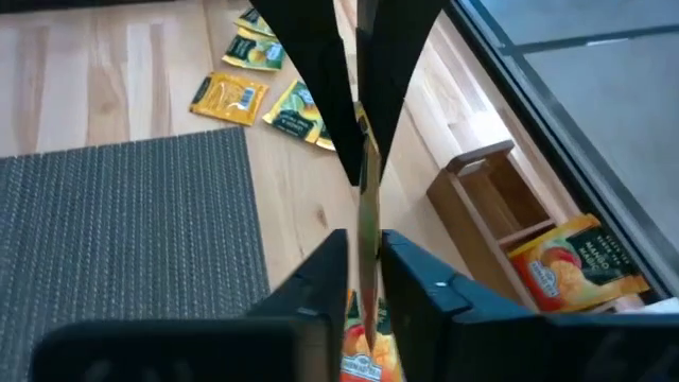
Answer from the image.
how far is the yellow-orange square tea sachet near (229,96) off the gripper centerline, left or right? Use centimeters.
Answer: 13.6 centimeters to the left
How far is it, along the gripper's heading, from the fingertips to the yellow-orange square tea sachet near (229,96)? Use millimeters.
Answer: 314 millimeters
